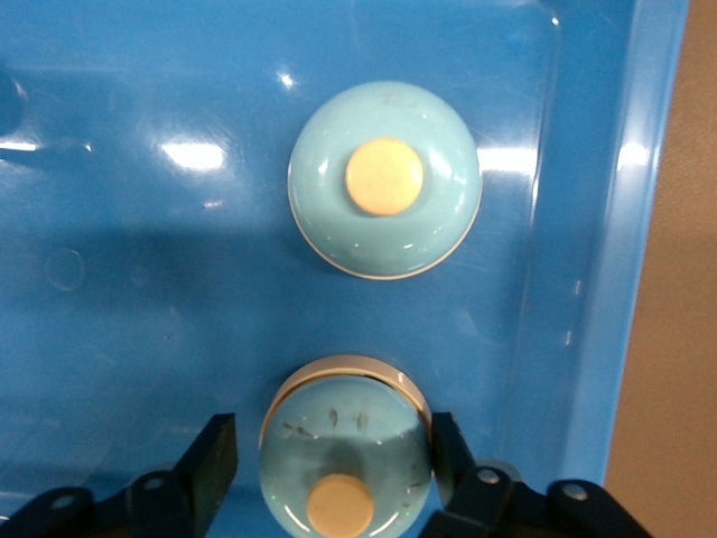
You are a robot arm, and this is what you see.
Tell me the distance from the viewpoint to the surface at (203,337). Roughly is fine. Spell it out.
Seven inches
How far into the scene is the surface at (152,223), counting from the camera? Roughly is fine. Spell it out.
Six inches
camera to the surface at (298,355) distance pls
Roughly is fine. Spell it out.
Seven inches
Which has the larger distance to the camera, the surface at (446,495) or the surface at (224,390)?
The surface at (224,390)
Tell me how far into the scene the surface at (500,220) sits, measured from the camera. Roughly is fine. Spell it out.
Six inches
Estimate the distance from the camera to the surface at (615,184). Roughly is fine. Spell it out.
Five inches
